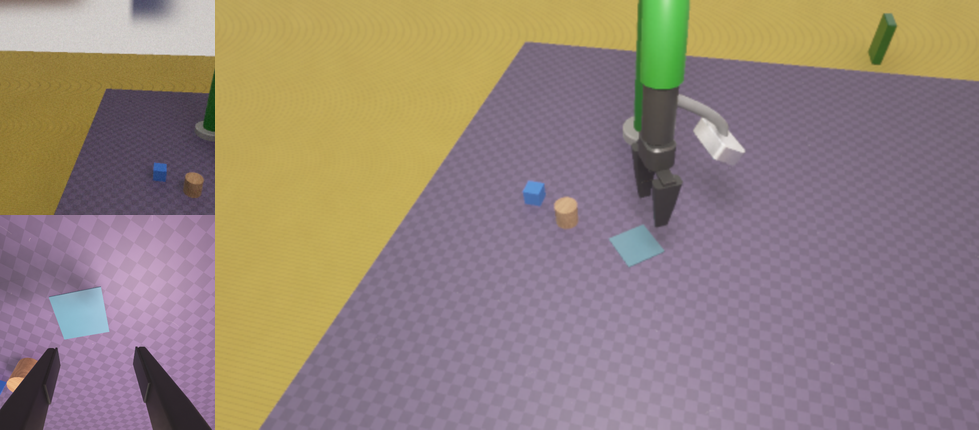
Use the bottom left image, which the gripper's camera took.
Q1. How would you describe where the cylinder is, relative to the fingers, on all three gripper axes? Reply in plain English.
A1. In gripper coordinates, the offset from the fingertips to the cylinder is 10.2 cm to the left, 8.7 cm down and 6.3 cm forward.

